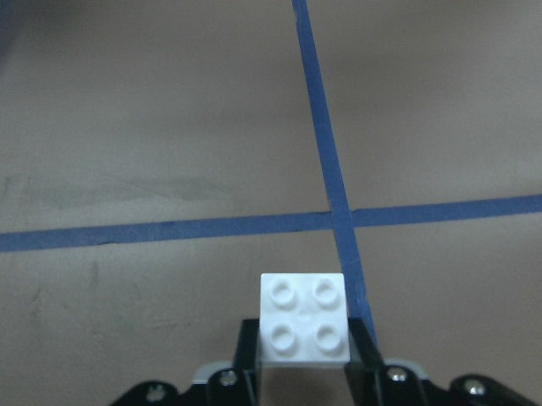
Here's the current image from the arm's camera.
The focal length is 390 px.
Any idea how wide the block is? Give it in centimetres.
=> 3.1 cm
Give me the depth of the block. Give it in centimetres.
=> 14.3 cm
